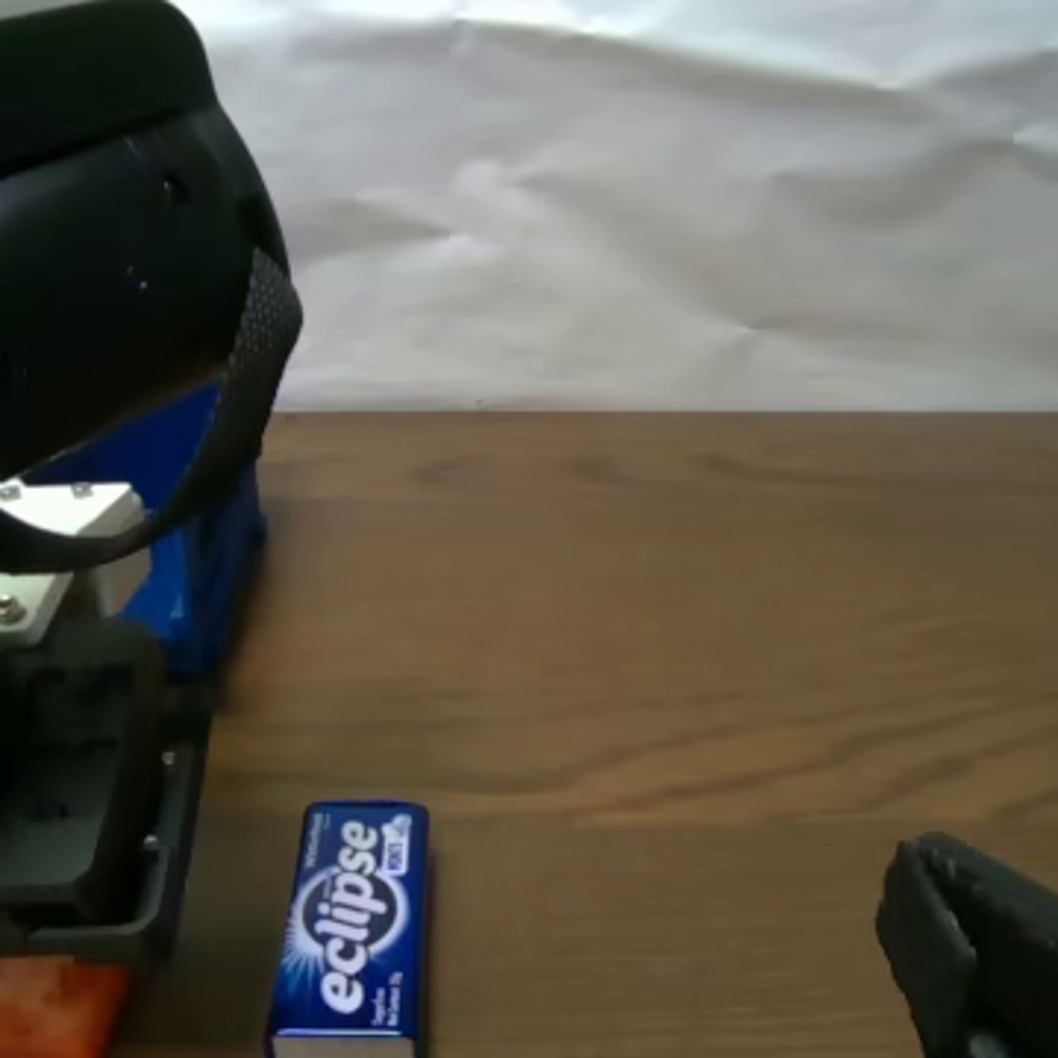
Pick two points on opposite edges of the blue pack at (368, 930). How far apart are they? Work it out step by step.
Physical size ≈ 3.7 cm
Edges: (286, 928), (424, 932)
Size in pixels = √((424 − 286)² + (932 − 928)²) = 138 px
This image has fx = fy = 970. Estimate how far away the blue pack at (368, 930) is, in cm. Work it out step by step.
Distance = focal length × physical size ÷ size in pixels = 970 × 3.7 ÷ 138 = 26.0 cm
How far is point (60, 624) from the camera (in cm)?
21.4
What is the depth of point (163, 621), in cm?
35.1
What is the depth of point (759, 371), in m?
0.603
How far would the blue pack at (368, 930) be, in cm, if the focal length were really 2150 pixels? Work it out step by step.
Distance = focal length × physical size ÷ size in pixels = 2150 × 3.7 ÷ 138 = 57.6 cm
